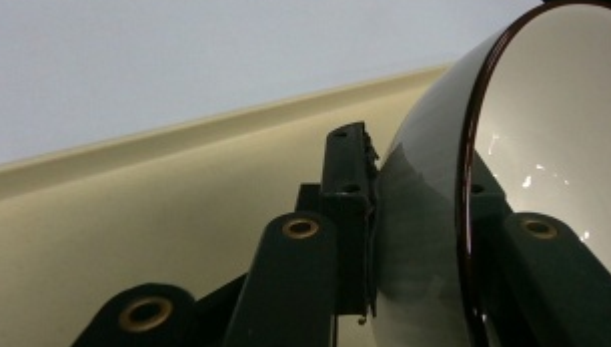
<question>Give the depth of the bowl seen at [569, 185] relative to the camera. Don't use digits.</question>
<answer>seventeen centimetres</answer>
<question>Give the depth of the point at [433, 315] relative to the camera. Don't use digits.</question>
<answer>eight centimetres</answer>
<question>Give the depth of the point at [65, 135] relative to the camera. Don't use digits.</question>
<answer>nineteen centimetres</answer>
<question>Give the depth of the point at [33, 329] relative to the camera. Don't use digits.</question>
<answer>fifteen centimetres</answer>
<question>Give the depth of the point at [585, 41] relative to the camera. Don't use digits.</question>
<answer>fourteen centimetres</answer>
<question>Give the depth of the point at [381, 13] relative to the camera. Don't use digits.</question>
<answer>thirty-three centimetres</answer>
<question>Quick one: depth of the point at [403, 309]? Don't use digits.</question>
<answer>eight centimetres</answer>
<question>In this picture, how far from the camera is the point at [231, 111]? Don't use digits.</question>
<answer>twenty-one centimetres</answer>
